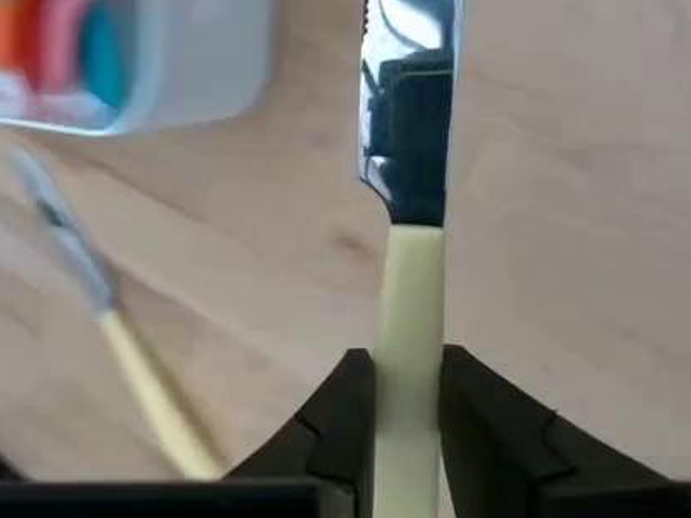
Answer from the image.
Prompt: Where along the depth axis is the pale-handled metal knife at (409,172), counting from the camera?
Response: It's roughly 9.2 cm from the lens.

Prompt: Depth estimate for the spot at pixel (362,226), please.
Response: I'd estimate 23.0 cm.

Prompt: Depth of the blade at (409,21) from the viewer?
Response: Somewhere near 8.9 cm.

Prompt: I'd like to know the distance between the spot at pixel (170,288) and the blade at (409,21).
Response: That's roughly 22.3 cm.

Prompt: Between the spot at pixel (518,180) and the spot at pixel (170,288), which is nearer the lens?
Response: The spot at pixel (518,180) is in front.

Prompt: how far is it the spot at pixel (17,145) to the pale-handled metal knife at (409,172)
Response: They're about 28.6 cm apart.

